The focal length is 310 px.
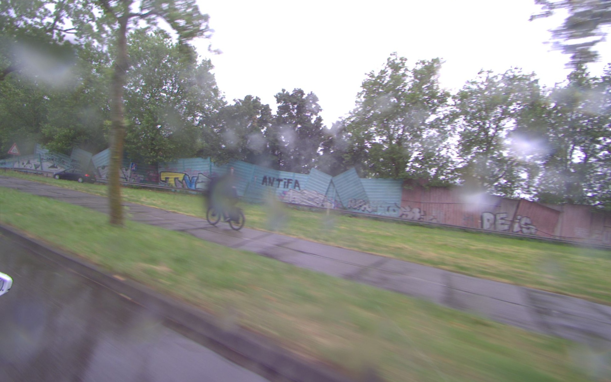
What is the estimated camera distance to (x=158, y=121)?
112 feet

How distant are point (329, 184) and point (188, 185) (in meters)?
16.9

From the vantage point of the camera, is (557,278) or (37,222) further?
(557,278)

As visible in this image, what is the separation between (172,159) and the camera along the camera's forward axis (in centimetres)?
3738

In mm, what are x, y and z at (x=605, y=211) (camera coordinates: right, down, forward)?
(32588, 1222, 34252)

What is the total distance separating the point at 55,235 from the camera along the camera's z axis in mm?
5855

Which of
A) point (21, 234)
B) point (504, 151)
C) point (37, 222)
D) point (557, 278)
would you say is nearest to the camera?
point (21, 234)

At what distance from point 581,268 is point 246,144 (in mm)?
33285

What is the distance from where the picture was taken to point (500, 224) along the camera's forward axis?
3513 centimetres

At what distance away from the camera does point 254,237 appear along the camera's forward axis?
1017cm

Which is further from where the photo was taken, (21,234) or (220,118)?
(220,118)

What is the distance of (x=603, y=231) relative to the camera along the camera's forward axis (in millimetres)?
34312

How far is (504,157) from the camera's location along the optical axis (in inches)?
1258

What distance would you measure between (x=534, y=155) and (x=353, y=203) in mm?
23629

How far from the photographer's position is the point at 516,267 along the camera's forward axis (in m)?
10.8

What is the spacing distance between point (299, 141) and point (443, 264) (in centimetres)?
4169

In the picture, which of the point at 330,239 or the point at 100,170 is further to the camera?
the point at 100,170

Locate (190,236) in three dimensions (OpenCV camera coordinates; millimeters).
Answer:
(-3015, 914, 8115)

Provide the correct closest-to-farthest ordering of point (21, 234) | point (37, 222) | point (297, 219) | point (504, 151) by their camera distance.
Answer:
point (21, 234), point (37, 222), point (297, 219), point (504, 151)

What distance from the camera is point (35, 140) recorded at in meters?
43.2

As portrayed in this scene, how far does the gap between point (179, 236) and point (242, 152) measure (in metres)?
33.5

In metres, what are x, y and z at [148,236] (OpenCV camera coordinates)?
(-3.49, 0.79, 6.90)

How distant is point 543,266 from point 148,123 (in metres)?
36.1
